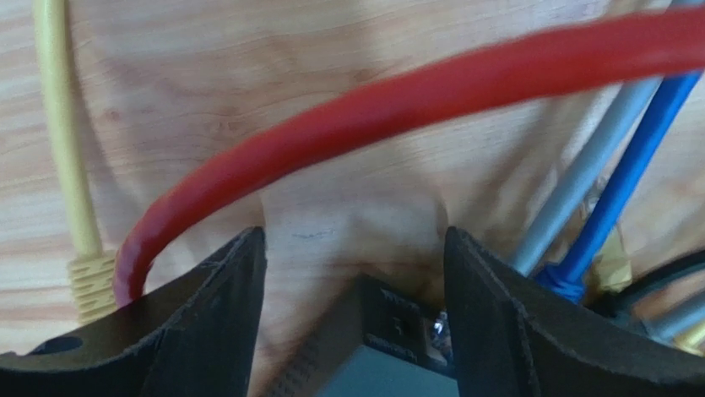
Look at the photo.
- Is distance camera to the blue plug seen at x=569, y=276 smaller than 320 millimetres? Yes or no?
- yes
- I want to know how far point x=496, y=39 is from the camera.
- 125 millimetres
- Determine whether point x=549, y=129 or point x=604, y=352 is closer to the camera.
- point x=604, y=352
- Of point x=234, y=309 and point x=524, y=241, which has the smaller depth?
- point x=234, y=309
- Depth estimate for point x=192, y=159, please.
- 139 millimetres
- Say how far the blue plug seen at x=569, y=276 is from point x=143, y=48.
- 116 millimetres
